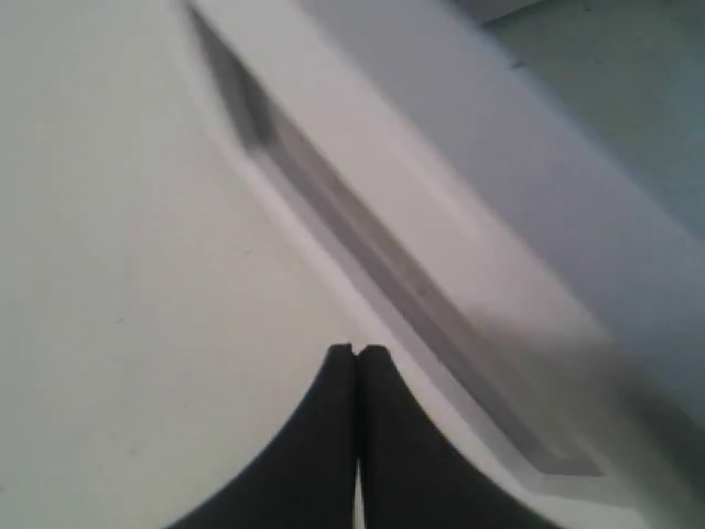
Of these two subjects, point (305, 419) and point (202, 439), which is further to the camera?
point (202, 439)

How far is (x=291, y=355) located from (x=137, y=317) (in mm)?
106

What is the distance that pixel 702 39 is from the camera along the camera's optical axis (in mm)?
428

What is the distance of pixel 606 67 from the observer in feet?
1.381

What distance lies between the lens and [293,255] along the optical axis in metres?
0.368

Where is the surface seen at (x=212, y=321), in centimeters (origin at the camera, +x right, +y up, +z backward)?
(-9.0, -5.3, -35.2)

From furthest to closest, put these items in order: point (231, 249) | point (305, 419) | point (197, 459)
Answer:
point (231, 249)
point (197, 459)
point (305, 419)

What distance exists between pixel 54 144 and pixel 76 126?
0.072 feet

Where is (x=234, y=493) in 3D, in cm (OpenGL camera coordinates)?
(-1.4, -3.1, -6.6)

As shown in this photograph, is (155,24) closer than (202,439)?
No

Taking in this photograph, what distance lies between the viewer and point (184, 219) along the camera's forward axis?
0.387 m

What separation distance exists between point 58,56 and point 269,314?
0.302m

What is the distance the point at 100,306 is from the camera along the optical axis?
36.1 centimetres

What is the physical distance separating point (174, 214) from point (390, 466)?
346mm

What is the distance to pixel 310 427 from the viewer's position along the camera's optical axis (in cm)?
8.3

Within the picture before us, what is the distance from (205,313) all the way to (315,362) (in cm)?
8.0

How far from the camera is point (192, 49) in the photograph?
253 mm

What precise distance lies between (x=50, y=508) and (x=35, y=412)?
2.24 inches

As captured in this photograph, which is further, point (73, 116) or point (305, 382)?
point (73, 116)

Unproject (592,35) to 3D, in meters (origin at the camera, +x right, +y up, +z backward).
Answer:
(0.192, 0.162, -0.435)

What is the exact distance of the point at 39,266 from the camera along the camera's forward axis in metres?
0.377

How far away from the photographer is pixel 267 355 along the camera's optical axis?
34.0 centimetres

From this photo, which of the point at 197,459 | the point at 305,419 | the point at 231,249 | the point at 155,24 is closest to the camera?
the point at 305,419
